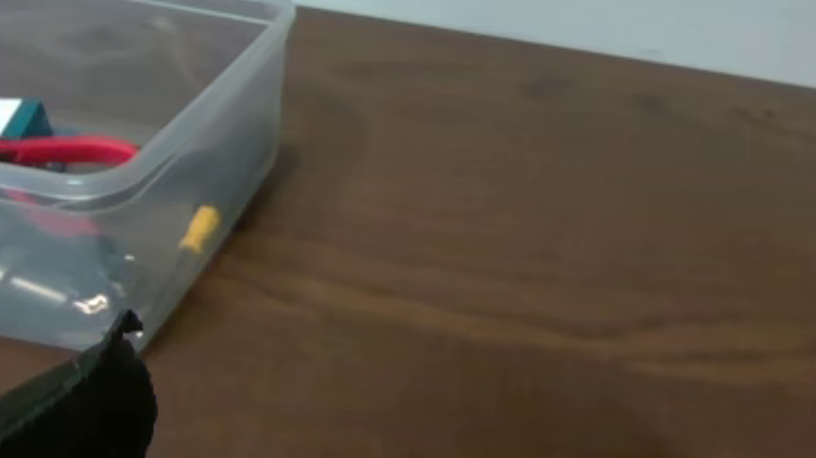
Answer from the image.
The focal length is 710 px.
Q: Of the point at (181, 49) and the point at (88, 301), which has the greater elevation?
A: The point at (181, 49).
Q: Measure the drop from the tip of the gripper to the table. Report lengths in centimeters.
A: About 16.9 cm.
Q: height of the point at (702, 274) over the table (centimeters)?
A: About 0.0 cm.
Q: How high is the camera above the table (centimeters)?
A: About 24.7 cm.
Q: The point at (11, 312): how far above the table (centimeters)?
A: About 2.4 cm.
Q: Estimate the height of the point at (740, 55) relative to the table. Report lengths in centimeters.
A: About 2.2 cm.
